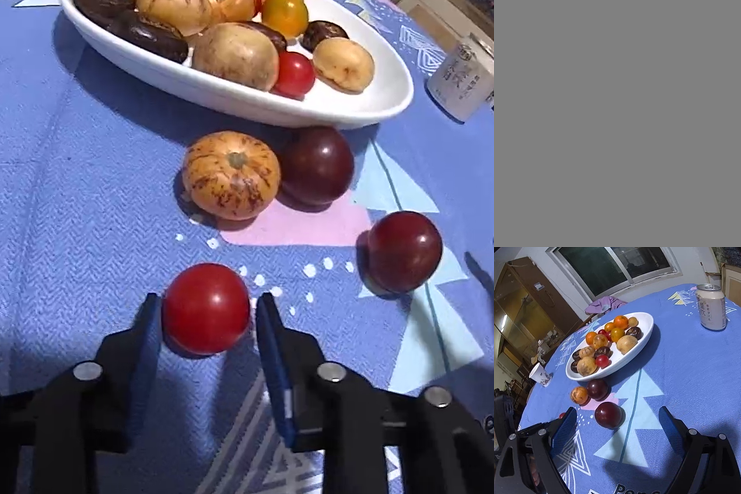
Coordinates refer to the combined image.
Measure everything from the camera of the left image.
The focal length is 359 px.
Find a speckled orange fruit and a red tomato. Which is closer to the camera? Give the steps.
Speckled orange fruit: pixel (231, 175), depth ≈ 13.8 cm
Red tomato: pixel (206, 308), depth ≈ 10.8 cm
Comparison: 10.8 < 13.8
Answer: red tomato
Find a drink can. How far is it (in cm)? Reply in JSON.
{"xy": [467, 78], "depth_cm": 27.5}
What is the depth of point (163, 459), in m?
0.100
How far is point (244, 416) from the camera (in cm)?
11.6
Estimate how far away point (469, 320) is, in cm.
16.9
